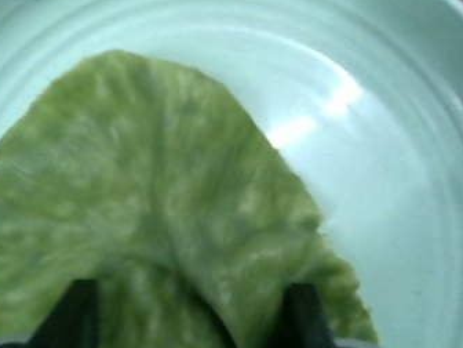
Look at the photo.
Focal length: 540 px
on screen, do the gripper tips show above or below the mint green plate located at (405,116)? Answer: below
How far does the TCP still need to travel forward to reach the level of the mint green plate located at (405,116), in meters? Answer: 0.010 meters
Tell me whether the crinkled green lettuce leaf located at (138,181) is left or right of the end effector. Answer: left
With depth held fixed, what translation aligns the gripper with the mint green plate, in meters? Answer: right: 0.067 meters and up: 0.063 meters
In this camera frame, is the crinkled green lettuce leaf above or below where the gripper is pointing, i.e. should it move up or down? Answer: up
